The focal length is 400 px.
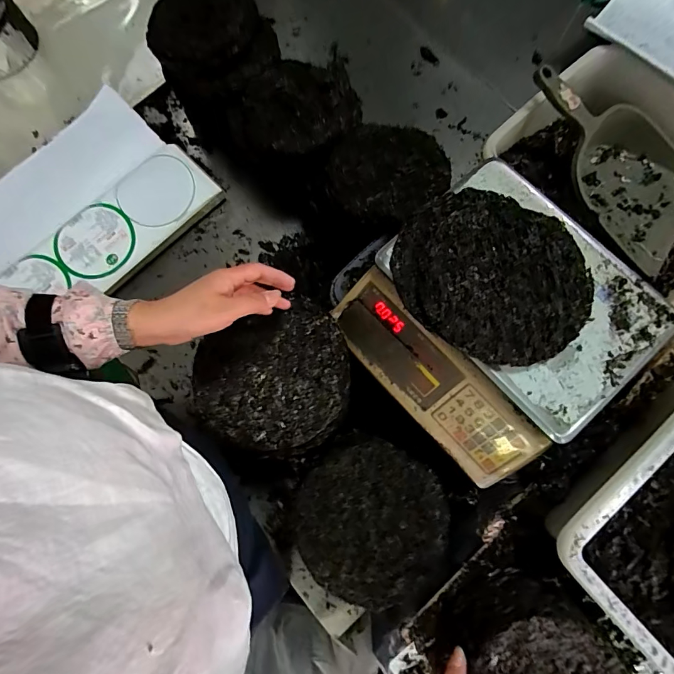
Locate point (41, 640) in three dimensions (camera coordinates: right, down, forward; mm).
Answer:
(-124, 127, 167)

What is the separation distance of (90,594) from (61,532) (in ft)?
0.110

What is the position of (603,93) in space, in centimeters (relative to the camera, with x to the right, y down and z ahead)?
(44.0, -40.2, 65.6)

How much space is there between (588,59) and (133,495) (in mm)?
850

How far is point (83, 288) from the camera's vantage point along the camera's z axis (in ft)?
1.273

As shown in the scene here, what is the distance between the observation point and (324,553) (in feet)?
1.755

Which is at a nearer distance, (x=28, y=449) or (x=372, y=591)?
(x=28, y=449)

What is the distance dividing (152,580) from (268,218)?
0.743 m

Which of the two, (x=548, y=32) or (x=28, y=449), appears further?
(x=548, y=32)

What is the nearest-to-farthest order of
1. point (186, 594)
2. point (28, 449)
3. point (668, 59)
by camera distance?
1. point (28, 449)
2. point (186, 594)
3. point (668, 59)

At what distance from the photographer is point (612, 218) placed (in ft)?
2.118

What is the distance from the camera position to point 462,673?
40.8 centimetres

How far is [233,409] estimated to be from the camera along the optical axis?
50.5 cm

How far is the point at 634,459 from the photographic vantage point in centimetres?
44.9

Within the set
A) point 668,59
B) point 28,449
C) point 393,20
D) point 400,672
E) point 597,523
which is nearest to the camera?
point 28,449

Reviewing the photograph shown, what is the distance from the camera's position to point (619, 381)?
476 mm

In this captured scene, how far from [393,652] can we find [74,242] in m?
0.890

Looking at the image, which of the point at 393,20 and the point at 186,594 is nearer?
the point at 186,594

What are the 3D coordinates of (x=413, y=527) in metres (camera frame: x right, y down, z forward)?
(0.104, 0.257, 0.535)

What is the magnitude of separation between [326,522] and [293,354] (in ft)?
0.769

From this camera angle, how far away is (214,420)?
0.500 meters

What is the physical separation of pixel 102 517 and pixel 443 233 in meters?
0.446

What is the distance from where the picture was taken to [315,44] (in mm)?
978
